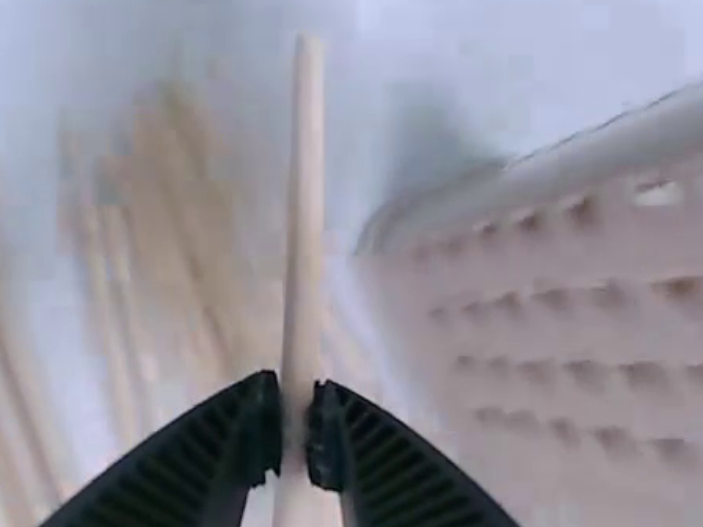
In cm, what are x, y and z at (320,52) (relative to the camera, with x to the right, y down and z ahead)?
(-0.9, -6.4, 21.6)

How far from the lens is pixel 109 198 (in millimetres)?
192

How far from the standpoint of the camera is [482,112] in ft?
0.779

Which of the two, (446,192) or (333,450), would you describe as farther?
(446,192)

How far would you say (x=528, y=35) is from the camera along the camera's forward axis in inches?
9.61

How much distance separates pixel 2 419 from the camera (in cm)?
17.8

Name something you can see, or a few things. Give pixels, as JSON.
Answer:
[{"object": "basket", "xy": [622, 377]}]

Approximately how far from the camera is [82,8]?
0.190 m

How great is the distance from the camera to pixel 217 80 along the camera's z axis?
20.4 centimetres

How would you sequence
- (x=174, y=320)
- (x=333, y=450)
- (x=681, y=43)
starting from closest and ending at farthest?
(x=333, y=450)
(x=174, y=320)
(x=681, y=43)

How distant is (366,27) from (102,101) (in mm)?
83

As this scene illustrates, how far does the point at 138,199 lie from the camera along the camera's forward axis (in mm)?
195

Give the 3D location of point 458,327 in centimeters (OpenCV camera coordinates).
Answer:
(2.9, 1.7, 19.2)

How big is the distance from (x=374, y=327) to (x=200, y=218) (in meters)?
0.063

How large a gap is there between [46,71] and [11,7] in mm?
18

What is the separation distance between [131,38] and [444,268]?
107 mm

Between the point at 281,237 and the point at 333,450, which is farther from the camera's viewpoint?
the point at 281,237

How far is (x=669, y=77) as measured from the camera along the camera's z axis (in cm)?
26.8
